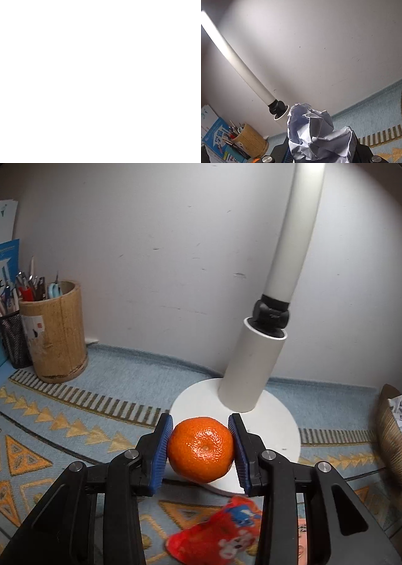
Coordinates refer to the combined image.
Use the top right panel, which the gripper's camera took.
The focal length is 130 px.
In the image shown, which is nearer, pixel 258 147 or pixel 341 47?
pixel 341 47

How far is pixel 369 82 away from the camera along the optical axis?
0.342 meters

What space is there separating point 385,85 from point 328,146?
0.333m

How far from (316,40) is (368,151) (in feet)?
1.011

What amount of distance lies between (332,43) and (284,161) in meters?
0.309

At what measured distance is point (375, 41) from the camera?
285 millimetres

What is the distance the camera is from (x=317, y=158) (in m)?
0.079

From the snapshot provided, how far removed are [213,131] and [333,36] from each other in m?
0.645

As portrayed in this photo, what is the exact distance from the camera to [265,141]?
0.540m

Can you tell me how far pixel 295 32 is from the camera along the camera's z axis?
350mm

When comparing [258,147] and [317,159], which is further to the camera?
[258,147]

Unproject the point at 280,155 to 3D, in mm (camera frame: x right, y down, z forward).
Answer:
(-15, 50, 82)

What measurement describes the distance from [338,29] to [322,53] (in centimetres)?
8.0

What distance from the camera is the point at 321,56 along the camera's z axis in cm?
36.0

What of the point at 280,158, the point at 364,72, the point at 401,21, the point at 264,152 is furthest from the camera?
the point at 264,152

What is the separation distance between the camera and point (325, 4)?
285 mm

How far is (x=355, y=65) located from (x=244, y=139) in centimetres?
50.1

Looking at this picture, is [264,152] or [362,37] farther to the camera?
[264,152]

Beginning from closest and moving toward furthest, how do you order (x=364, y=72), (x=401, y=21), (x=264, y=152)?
(x=401, y=21) → (x=364, y=72) → (x=264, y=152)

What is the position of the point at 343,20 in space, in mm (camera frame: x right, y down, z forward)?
(95, -150, 292)

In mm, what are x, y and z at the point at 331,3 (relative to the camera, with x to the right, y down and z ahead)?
(65, -190, 280)

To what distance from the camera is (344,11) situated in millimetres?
278

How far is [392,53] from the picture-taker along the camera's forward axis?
0.279 m
